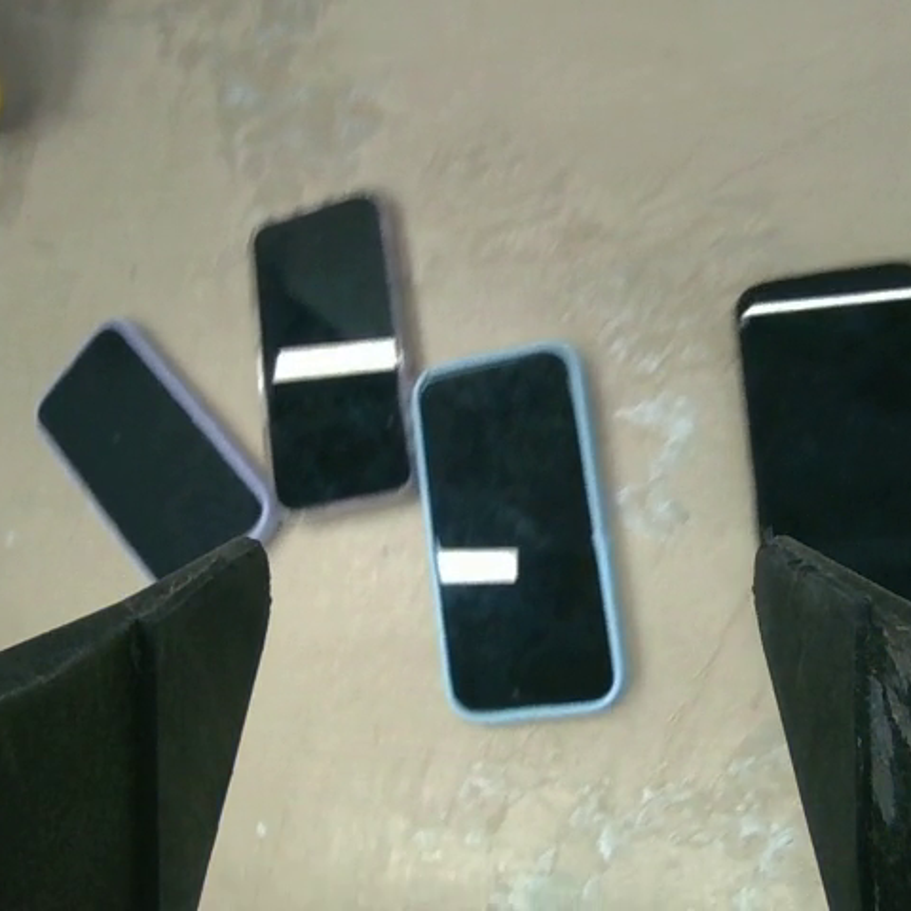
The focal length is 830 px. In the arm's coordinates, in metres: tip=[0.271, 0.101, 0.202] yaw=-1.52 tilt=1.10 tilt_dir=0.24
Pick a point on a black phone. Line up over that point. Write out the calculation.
Black phone: pixel (858, 473)
Spot straight below the gripper: (678, 583)
Offset right in the picture ≈ 0.069 m
Offset up in the picture ≈ 0.040 m
Picture right, in the arm's axes = (cos(yaw), sin(yaw)) = (cos(-1.52), sin(-1.52)) = (0.051, -0.999)
Picture up, in the arm's axes = (-sin(yaw), cos(yaw)) = (0.999, 0.051)
Move = offset right × picture right + offset up × picture up = 0.069 × (0.051, -0.999) + 0.040 × (0.999, 0.051) = (0.043, -0.067) m
New position = tip + move = (0.271, 0.101) + (0.043, -0.067) = (0.314, 0.034) m
Distance to move = √(0.043² + (-0.067)²) = 0.080 m
Lined up before moving (within 0.02 m)? 0.080 ≥ 0.02, so no
